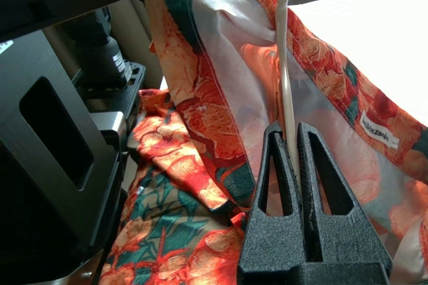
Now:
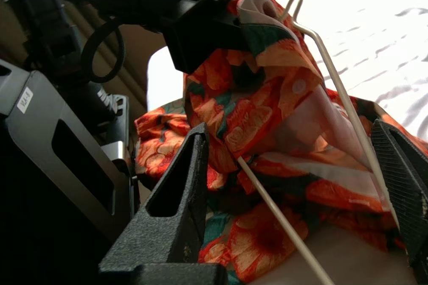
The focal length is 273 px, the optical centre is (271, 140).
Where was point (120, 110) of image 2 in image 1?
[132, 79]
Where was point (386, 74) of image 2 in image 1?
[419, 111]
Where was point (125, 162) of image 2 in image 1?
[118, 134]
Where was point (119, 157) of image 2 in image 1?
[111, 129]
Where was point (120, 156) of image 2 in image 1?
[114, 127]
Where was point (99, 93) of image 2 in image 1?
[115, 57]
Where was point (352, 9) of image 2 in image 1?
[399, 30]
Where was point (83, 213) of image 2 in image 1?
[39, 186]
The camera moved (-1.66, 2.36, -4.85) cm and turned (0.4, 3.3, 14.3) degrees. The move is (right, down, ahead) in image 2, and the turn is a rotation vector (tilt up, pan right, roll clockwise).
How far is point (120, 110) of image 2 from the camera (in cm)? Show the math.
In image 1: (132, 79)
Lens distortion: small
Without the rotation = (132, 79) rotated by (-0.4, -3.3, -14.3) degrees = (101, 118)
Parallax in x = 101 - 120 = -19 px
Pixels from centre = 101 - 271 = -170 px
Depth = (focal length · move right - pixels from centre · move ahead) / parallax = (273 · (-1.66) - (-170) · (-4.85)) / (-19) = (-453.18 - 824.5) / (-19) = -1277.68 / (-19) = 67.2 cm
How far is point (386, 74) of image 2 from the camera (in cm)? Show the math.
In image 1: (419, 111)
Lens distortion: small
Without the rotation = (419, 111) rotated by (-0.4, -3.3, -14.3) degrees = (388, 81)
Parallax in y = 81 - 74 = 7 px, too small to triangulate
Depth by eye ≈ 48.8 cm
